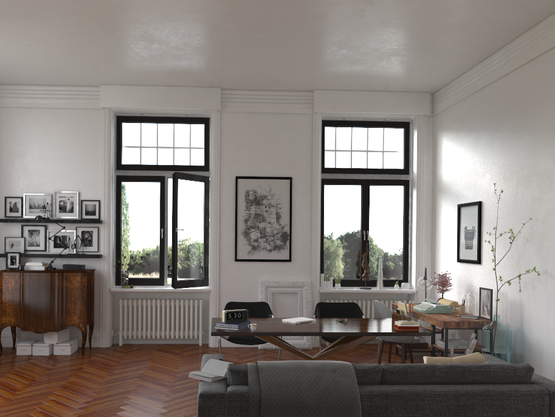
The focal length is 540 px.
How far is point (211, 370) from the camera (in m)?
3.95
